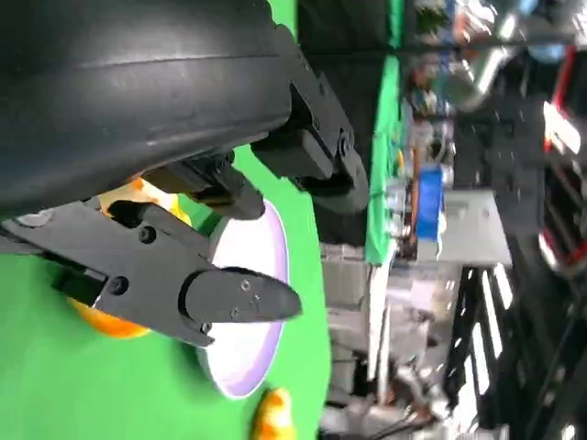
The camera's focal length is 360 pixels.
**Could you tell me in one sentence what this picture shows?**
A dark robot gripper hovers over a bright green surface with a pale dish and some orange-yellow items on it, with a blurry, cluttered indoor space behind.

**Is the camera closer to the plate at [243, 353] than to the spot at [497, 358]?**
yes

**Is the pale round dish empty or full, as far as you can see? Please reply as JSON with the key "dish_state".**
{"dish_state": "the visible part looks empty"}

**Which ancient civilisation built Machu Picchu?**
The Inca

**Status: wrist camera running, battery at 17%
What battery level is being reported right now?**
17%

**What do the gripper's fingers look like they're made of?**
They look like dark, hard plastic held together with screws.

